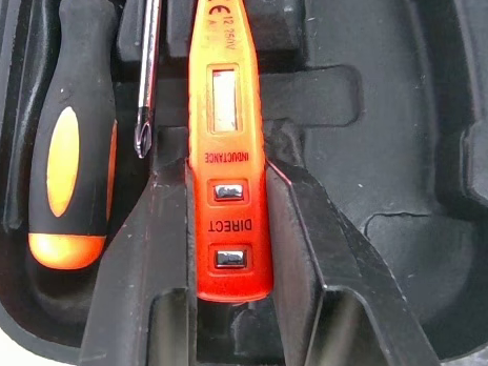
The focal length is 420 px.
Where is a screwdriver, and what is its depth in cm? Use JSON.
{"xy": [232, 248], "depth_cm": 8.6}
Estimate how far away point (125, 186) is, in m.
0.13
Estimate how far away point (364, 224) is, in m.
0.12
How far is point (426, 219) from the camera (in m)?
0.11
